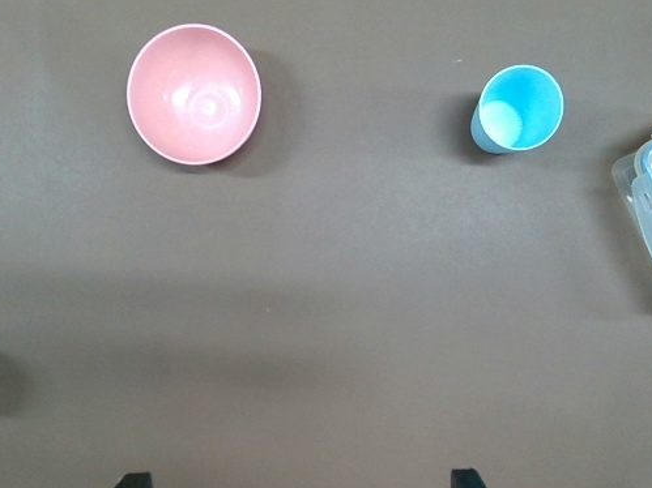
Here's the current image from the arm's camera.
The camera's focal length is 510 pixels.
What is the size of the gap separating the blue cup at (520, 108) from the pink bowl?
Approximately 21 cm.

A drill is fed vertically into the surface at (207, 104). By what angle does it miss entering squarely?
Approximately 3 deg.

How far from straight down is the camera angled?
Approximately 4 deg.

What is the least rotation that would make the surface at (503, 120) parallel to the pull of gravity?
Approximately 87 deg.

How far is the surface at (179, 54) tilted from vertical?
Approximately 46 deg.

